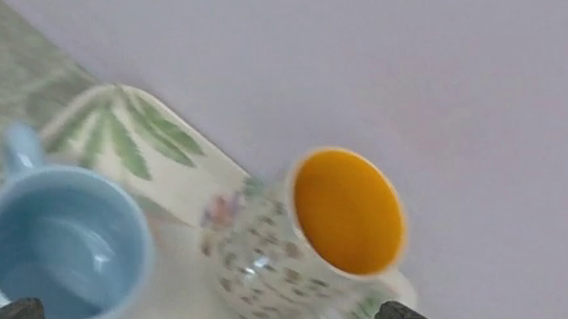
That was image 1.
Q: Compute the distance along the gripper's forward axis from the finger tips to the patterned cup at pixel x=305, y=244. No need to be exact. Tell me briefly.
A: Approx. 0.12 m.
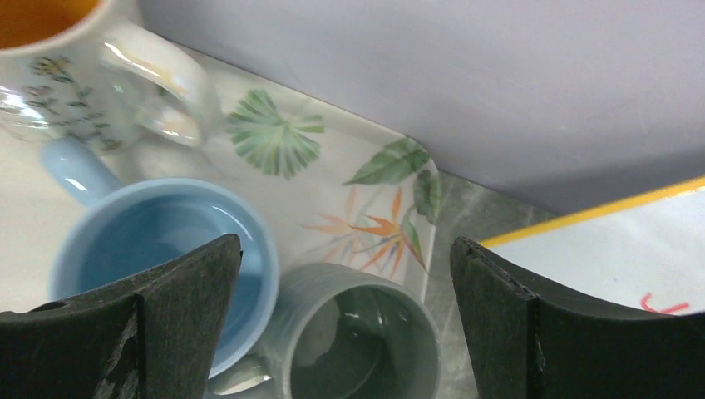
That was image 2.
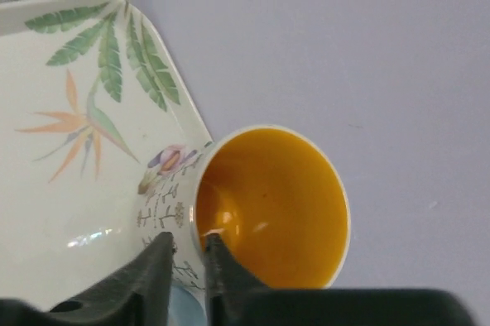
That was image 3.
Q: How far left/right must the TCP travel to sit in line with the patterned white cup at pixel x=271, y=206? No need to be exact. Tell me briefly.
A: 0.05 m to the right or so.
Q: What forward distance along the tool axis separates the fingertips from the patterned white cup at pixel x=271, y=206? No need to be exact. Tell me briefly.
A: Looks like 0.06 m.
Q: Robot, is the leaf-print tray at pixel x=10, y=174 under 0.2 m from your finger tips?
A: yes
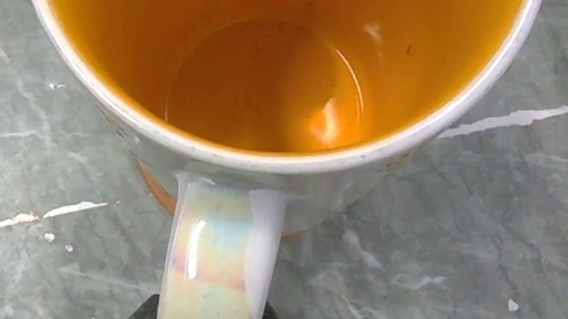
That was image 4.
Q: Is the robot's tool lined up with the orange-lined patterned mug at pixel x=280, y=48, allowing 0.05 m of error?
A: yes
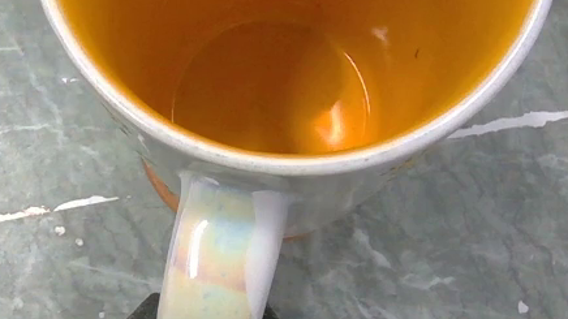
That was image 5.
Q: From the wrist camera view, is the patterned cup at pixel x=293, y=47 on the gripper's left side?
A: no
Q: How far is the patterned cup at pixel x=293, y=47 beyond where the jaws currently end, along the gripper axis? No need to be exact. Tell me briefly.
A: 0.09 m more.
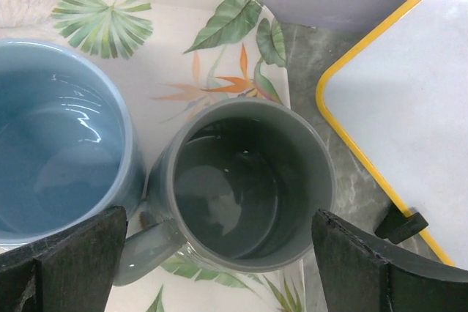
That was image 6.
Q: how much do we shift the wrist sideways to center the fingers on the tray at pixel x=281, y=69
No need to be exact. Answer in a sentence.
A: It's 0.05 m to the right.
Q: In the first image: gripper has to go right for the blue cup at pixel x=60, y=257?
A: no
